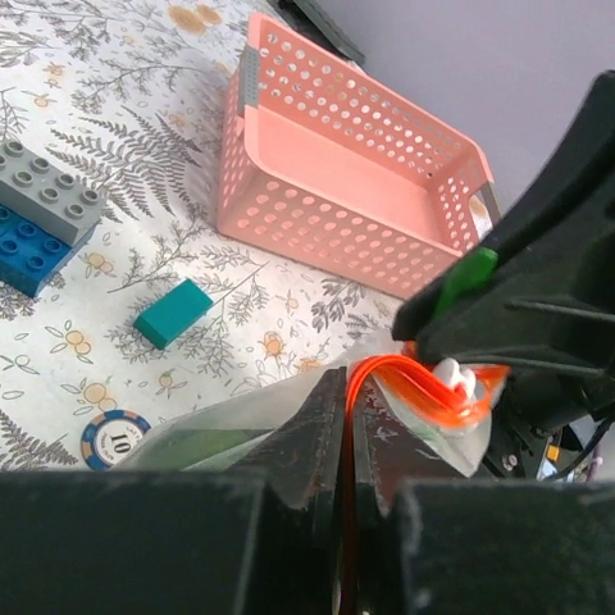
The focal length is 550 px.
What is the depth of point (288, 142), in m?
0.554
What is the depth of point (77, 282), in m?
0.343
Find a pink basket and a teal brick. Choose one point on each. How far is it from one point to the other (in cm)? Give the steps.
Pink basket: pixel (351, 176), depth ~ 59.1 cm
Teal brick: pixel (167, 319), depth ~ 35.3 cm
Difference across the image ~ 19.1 cm
Depth difference = 59.1 - 35.3 = 23.8 cm
Distance = sqrt(difference across the image**2 + depth difference**2) = sqrt(19.1**2 + 23.8**2) = 30.5 cm
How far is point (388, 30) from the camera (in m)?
0.764
